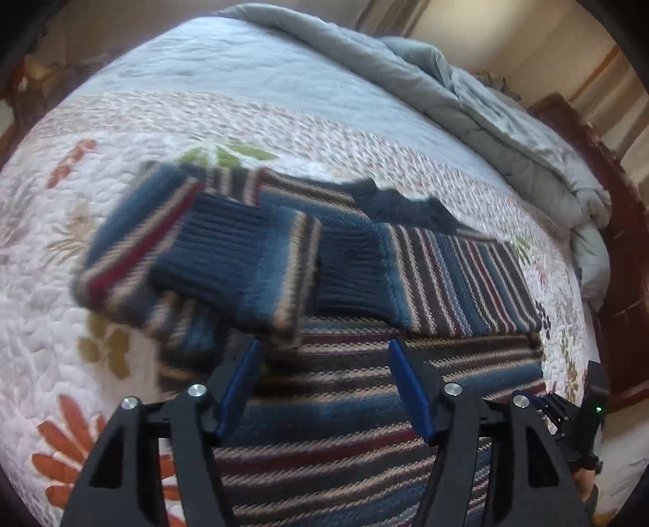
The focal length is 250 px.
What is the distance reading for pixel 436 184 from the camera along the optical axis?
1.383 ft

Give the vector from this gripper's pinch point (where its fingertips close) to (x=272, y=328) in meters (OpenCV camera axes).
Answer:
(-0.033, 0.000, 0.030)

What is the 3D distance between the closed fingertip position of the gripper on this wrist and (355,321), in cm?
9.5

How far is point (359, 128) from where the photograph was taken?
0.433 metres

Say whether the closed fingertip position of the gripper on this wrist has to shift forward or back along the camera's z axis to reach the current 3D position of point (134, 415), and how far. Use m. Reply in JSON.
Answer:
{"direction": "back", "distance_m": 0.077}

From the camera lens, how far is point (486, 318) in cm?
26.7

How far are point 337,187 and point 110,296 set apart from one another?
26.4 cm

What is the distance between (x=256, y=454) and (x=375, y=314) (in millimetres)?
156

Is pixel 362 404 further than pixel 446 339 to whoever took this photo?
No

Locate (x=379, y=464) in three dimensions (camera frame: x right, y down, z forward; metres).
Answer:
(0.049, 0.164, 0.168)

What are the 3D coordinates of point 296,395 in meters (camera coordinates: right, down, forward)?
(-0.021, 0.092, 0.174)

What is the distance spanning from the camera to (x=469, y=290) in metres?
0.283

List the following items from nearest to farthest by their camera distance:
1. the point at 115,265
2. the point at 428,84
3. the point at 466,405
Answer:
the point at 466,405, the point at 115,265, the point at 428,84

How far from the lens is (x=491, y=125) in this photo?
53.8 cm

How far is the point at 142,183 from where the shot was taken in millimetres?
177

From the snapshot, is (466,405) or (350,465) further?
(350,465)

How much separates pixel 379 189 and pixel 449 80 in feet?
2.341

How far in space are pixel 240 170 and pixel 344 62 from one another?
729 millimetres

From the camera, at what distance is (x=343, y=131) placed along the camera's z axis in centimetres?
40.6

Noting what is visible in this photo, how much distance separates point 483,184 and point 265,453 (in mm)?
682

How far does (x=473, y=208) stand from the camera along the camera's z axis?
1.435 ft

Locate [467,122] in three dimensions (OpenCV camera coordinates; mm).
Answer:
(451, -478, 578)

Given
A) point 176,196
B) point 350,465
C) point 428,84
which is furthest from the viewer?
point 428,84

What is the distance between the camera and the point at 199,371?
155 mm

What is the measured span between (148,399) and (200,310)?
84 mm

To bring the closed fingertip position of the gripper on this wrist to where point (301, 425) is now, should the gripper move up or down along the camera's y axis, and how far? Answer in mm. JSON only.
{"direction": "down", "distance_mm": 78}

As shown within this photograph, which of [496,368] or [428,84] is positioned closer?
[496,368]
